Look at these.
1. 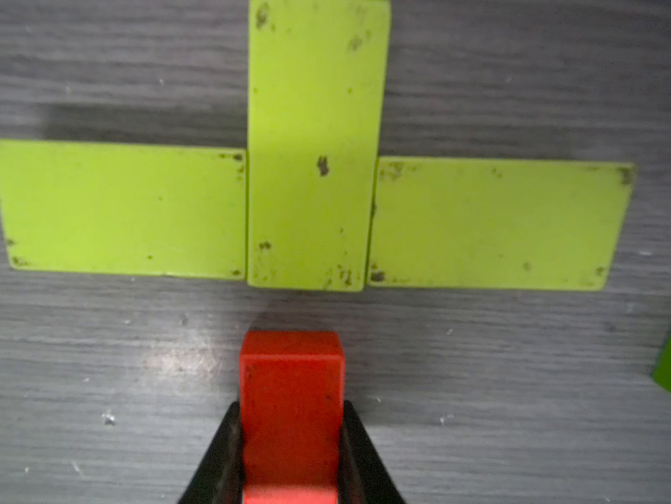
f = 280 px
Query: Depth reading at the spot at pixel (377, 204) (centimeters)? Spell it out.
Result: seven centimetres
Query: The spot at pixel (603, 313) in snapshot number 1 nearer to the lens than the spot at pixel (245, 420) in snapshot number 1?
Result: no
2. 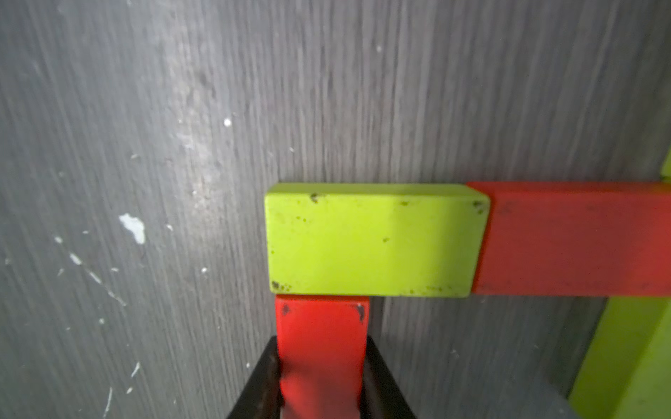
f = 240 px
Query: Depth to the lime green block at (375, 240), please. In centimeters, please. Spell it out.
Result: six centimetres
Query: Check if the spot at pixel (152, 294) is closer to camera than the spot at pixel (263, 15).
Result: no
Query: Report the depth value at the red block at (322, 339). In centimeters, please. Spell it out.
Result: seven centimetres
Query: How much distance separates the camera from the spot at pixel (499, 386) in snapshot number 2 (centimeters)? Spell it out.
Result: ten centimetres
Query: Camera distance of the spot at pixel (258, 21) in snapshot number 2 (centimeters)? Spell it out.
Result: seven centimetres
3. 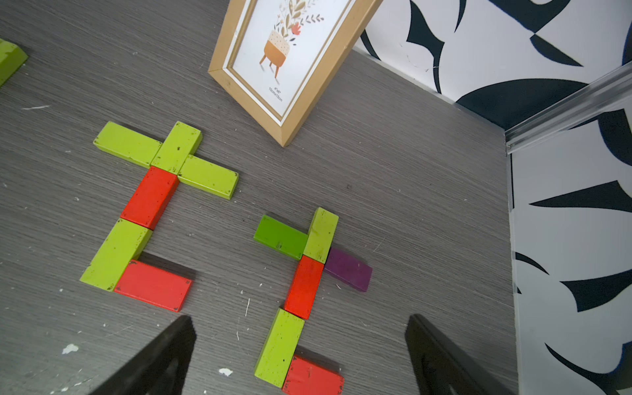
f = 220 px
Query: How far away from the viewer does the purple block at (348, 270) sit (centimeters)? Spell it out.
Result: twenty-seven centimetres
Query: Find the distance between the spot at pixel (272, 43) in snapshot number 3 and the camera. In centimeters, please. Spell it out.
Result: twenty-five centimetres
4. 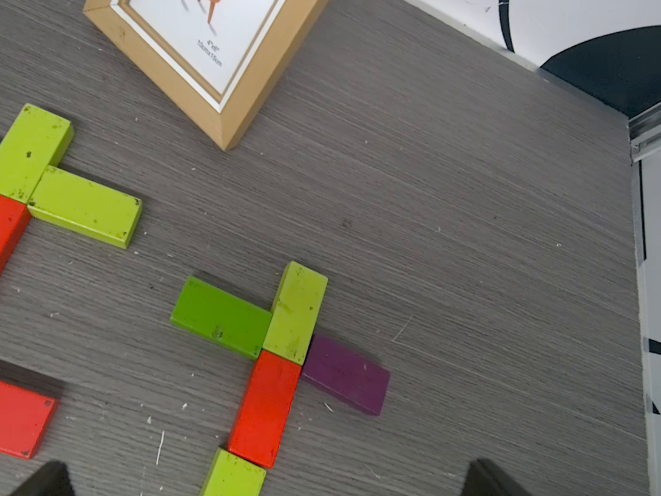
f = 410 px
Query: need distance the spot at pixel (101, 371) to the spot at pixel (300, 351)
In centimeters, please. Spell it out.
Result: twelve centimetres
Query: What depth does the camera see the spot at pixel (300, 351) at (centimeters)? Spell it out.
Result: twenty-six centimetres
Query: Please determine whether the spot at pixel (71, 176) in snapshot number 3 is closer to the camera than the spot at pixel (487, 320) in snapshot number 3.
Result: yes
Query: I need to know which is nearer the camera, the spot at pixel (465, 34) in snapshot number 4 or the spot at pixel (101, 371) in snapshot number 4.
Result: the spot at pixel (101, 371) in snapshot number 4
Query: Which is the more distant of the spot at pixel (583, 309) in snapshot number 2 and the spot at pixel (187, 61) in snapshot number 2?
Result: the spot at pixel (583, 309) in snapshot number 2
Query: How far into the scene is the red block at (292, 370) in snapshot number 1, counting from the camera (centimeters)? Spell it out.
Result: seven centimetres
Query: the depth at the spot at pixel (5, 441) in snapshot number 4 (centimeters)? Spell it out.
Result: nineteen centimetres
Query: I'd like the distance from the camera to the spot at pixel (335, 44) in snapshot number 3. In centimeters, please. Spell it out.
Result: twenty-two centimetres
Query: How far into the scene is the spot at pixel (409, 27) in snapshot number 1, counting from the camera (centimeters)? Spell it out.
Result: seven centimetres
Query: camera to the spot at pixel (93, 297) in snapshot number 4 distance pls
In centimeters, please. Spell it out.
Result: twenty-four centimetres
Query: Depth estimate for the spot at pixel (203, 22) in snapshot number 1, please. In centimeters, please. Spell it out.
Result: seven centimetres
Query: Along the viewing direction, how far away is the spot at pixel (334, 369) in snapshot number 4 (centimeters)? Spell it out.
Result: twenty-seven centimetres
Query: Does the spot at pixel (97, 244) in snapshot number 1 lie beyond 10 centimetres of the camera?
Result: no
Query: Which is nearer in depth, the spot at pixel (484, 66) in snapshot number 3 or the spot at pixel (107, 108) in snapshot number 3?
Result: the spot at pixel (107, 108) in snapshot number 3
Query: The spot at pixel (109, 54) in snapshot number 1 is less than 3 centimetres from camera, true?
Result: no
